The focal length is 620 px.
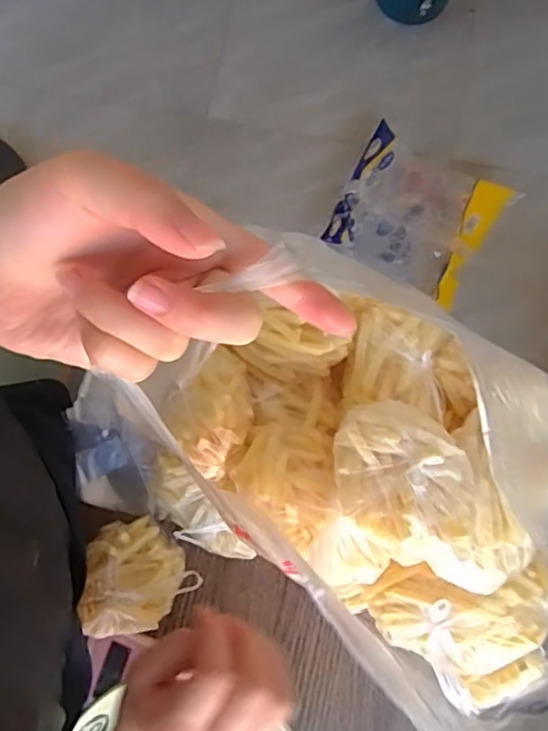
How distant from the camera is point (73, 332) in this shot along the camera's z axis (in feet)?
0.713

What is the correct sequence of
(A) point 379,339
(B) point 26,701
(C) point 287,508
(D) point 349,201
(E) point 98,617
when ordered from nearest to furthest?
(B) point 26,701 < (C) point 287,508 < (A) point 379,339 < (E) point 98,617 < (D) point 349,201

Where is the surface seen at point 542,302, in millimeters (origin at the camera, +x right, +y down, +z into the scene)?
(650, -161, 1570)

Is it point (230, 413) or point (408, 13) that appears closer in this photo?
point (230, 413)

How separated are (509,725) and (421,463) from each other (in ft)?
0.747

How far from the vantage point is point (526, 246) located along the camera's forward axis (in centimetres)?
156.1

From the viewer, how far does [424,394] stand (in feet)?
1.737

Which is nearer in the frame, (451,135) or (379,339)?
(379,339)

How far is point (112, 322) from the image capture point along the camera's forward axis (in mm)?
196

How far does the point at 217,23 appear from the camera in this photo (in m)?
1.539

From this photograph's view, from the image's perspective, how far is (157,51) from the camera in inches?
60.74

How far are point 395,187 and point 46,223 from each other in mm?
1346

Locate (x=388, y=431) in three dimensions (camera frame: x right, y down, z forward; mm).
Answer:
(80, 45, 459)

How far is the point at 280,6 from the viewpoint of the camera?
1519mm

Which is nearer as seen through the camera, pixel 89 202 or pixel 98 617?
pixel 89 202

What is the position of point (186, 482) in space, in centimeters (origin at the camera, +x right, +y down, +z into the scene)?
(-8.3, 10.8, 58.2)

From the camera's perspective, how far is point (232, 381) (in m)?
0.514

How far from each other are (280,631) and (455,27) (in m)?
1.535

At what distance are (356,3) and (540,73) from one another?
496 mm

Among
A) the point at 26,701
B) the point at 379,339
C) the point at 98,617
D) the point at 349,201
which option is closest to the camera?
the point at 26,701

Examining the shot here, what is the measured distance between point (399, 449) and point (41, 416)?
1.113ft

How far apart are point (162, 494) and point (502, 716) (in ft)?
1.068

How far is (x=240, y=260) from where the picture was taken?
223mm
